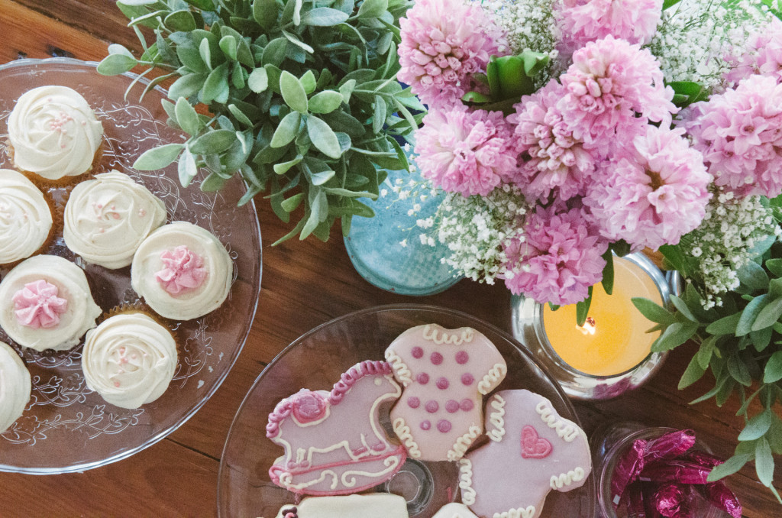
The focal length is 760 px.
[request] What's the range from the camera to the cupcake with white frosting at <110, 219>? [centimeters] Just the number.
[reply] 48.5
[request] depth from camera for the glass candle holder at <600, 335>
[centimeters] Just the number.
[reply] 50.1
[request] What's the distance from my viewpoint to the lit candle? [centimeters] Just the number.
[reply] 50.3
